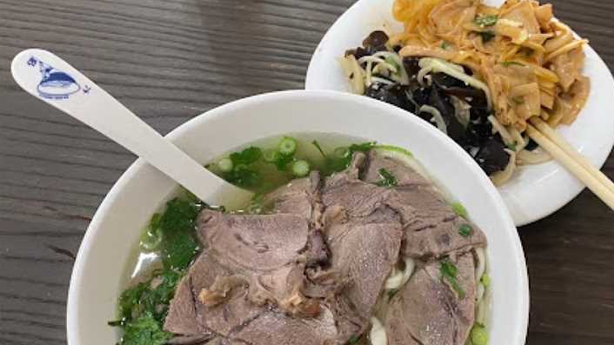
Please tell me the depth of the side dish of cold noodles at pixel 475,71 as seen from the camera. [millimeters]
529
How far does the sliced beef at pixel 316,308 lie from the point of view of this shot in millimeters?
413
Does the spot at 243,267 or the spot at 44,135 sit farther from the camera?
spot at 44,135
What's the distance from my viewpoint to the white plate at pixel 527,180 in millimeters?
507
